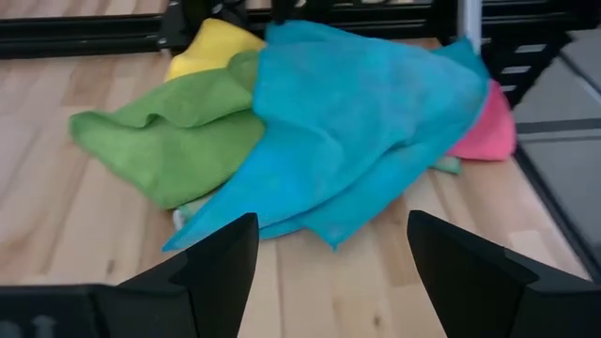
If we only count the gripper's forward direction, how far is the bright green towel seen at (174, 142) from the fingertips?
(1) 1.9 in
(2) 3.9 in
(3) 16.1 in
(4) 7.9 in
4
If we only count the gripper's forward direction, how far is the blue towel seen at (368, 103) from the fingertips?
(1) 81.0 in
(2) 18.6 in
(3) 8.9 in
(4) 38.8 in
3
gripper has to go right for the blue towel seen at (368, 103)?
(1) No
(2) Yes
2
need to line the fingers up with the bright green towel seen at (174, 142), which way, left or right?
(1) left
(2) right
1
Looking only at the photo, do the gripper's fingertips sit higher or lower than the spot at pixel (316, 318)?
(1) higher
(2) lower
1
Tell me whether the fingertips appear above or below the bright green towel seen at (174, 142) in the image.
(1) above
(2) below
2
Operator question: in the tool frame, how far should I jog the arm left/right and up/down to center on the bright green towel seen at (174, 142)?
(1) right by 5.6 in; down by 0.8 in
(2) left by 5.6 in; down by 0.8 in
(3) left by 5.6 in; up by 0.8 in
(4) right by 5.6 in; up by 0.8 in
2
